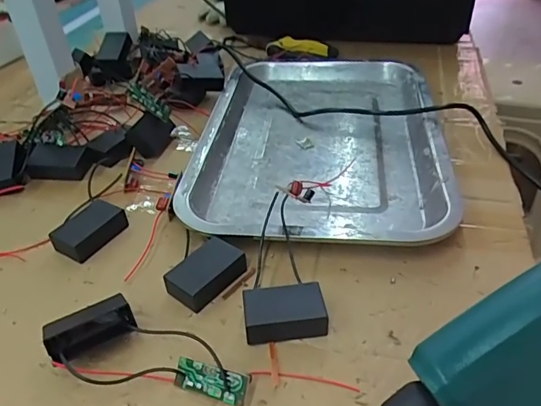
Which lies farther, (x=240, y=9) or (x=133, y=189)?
(x=240, y=9)

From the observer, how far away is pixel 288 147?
0.441m

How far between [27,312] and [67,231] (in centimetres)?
6.3

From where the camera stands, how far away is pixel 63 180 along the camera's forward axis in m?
0.422

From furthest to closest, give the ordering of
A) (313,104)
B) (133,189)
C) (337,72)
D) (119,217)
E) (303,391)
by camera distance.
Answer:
(337,72), (313,104), (133,189), (119,217), (303,391)

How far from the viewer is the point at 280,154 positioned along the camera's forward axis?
432 millimetres

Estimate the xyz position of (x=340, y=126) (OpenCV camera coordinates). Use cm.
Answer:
(6.8, -7.4, 46.4)

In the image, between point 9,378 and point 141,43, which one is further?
point 141,43

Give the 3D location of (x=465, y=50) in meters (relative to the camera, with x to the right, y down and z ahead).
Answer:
(0.255, -0.199, 0.623)

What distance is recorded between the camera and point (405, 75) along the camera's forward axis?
1.768 ft

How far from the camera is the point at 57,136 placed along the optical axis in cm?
44.8

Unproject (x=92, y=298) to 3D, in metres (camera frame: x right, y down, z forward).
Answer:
(-0.117, 0.063, 0.313)

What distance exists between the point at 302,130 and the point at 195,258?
19.7 cm

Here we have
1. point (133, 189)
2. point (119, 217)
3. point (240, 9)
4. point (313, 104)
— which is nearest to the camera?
point (119, 217)

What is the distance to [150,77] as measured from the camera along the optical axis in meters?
0.529

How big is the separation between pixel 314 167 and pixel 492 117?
0.201 metres

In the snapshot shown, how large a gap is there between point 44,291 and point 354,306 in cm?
20.6

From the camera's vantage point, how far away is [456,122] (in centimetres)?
46.8

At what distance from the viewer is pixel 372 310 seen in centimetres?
29.4

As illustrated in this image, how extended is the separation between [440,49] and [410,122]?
0.222 m

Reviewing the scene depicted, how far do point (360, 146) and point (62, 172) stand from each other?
268mm

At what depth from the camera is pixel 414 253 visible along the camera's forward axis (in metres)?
0.328

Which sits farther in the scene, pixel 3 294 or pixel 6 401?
pixel 3 294
